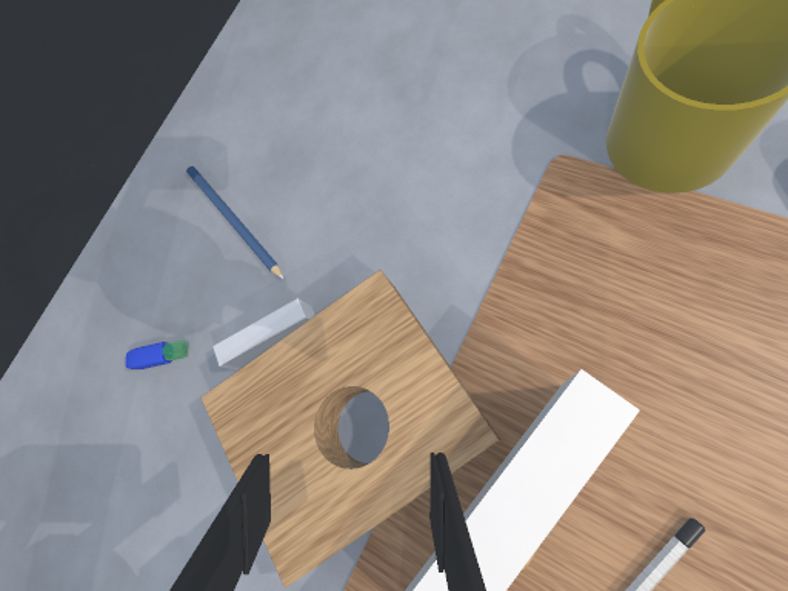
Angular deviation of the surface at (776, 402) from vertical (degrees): 90°
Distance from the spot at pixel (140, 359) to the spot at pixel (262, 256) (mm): 114 millimeters
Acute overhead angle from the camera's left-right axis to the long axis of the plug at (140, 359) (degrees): 9°
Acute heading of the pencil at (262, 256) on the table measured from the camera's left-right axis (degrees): 48°
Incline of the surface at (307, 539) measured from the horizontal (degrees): 0°
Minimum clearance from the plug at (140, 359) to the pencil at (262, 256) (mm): 79 millimeters
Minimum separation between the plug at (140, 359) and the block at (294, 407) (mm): 52 millimeters
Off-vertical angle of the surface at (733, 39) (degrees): 0°
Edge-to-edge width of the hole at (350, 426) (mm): 44 millimeters
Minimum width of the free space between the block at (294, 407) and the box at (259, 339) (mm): 10 millimeters
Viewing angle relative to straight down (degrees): 21°
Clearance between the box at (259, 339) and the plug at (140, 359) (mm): 33 millimeters
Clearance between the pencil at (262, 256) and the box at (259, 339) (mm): 28 millimeters
